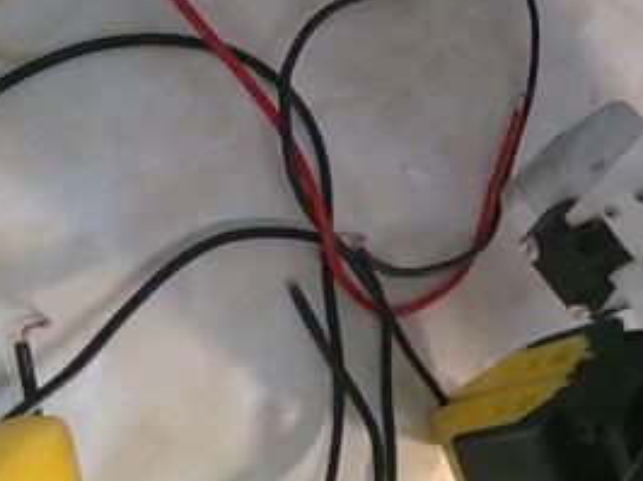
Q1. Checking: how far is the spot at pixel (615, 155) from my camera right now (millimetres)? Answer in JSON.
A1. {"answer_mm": 212}

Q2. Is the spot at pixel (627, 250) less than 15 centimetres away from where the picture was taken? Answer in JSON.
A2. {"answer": false}

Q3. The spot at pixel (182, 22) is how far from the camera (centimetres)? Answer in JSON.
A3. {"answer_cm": 26}

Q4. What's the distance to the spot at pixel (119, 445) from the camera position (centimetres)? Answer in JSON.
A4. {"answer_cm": 24}

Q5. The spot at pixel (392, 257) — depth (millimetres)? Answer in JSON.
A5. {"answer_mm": 307}

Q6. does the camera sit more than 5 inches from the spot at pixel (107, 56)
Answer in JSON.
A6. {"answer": true}

